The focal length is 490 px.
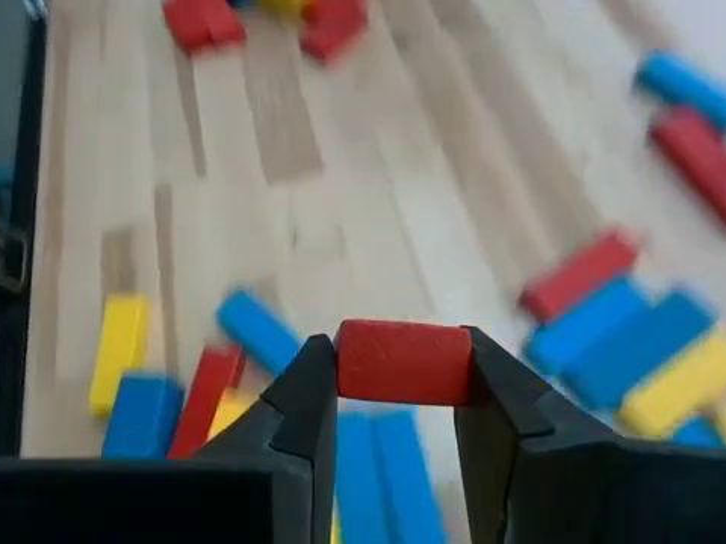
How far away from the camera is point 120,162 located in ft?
1.274

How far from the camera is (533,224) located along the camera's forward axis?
339mm

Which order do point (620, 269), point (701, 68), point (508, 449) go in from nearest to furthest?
point (508, 449), point (620, 269), point (701, 68)

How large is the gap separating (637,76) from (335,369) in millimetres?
396

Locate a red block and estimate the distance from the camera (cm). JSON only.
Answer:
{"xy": [403, 364], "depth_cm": 9.2}

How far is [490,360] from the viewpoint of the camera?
8.9cm

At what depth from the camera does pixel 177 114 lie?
1.335ft

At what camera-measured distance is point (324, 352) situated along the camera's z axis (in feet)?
0.308

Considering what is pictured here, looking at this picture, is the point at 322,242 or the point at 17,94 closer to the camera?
the point at 322,242

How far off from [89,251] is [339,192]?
0.191 meters

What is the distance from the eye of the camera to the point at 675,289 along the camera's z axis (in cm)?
29.7

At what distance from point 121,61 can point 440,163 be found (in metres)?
0.316

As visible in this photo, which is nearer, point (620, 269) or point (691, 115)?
point (620, 269)

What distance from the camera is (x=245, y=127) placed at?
395 mm

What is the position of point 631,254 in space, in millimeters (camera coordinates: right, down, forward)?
(163, -11, 309)

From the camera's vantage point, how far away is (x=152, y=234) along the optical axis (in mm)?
355

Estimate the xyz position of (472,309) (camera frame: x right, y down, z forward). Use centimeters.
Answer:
(6.8, 2.3, 31.4)

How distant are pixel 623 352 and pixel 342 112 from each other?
263mm
